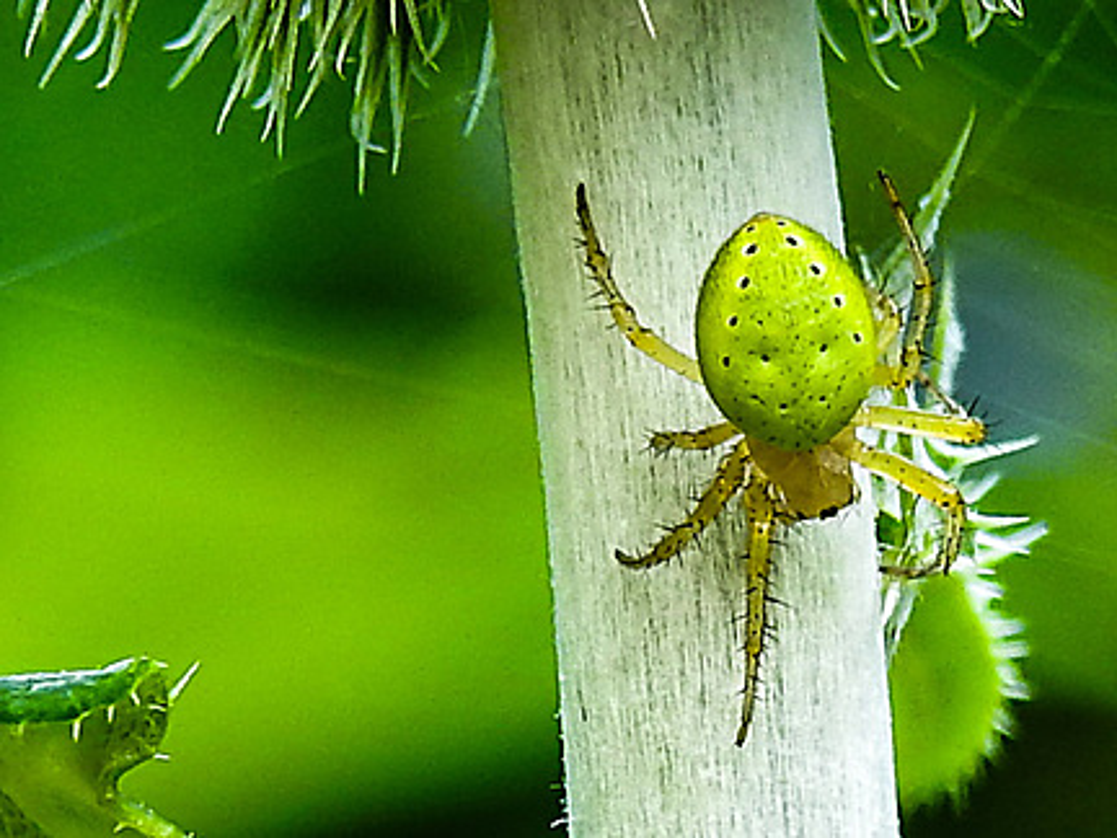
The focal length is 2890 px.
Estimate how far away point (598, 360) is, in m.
0.059
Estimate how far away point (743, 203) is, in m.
0.059
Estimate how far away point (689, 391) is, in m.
0.060
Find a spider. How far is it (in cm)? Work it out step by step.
Position in the image: (792, 391)
Edges: (745, 738), (766, 215)
Apparent size = sqrt((766 - 745)^2 + (738 - 215)^2) = 523 px
True size: about 1.1 cm
Distance = focal length * true size / apparent size = 2890 * 1.1 / 523 = 6.1 cm
